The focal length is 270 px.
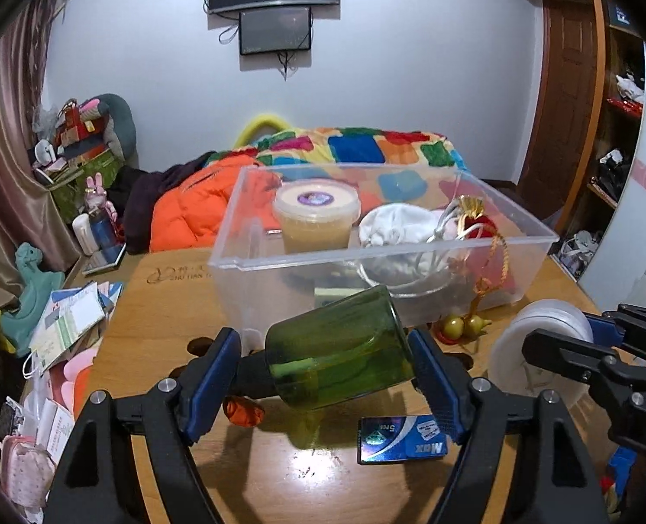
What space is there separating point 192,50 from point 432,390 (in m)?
1.775

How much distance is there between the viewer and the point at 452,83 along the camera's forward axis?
4.512ft

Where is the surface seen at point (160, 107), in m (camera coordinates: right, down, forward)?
(-1.003, -0.950, 1.204)

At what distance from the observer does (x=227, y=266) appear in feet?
0.386

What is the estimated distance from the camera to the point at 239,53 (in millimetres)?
1118

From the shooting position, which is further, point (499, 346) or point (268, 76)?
point (268, 76)

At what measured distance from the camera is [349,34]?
3.708 ft

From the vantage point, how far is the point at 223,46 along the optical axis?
1065 millimetres

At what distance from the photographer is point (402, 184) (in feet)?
0.905

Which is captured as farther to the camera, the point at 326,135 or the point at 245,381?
the point at 326,135

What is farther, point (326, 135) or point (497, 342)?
point (326, 135)

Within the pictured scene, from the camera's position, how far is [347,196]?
8.17 inches

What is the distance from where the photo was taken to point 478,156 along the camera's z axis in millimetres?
1803

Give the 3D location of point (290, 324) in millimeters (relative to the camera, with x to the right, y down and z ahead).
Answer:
(-13, 26, 108)

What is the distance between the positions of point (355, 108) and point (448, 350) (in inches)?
65.49

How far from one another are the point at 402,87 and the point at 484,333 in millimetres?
1742

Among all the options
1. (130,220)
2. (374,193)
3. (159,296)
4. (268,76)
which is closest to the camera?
(159,296)

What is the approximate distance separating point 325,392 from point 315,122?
5.503 ft

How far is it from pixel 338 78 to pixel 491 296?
1607 millimetres

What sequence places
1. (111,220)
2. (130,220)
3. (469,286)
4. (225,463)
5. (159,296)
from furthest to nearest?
(111,220), (130,220), (159,296), (469,286), (225,463)

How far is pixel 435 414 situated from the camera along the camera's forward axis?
0.248ft

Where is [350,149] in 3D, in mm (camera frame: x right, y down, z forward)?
(85, -342, 758)

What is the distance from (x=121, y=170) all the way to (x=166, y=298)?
1071 mm
